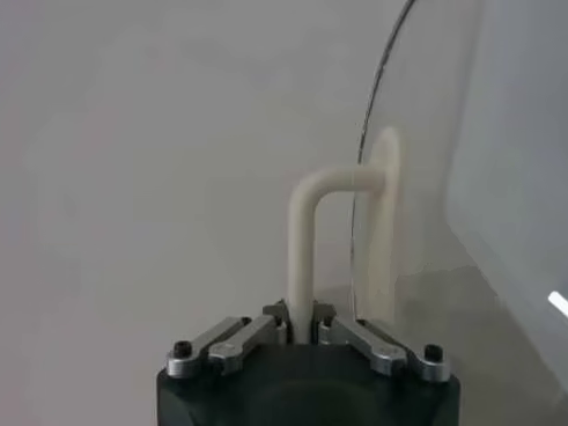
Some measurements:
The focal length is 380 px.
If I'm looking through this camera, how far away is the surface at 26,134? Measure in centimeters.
49.3
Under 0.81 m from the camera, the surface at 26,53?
Yes.
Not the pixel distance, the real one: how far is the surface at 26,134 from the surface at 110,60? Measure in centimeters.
15.4
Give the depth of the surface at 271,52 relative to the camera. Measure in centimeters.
45.3
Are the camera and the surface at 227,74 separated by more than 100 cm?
No.
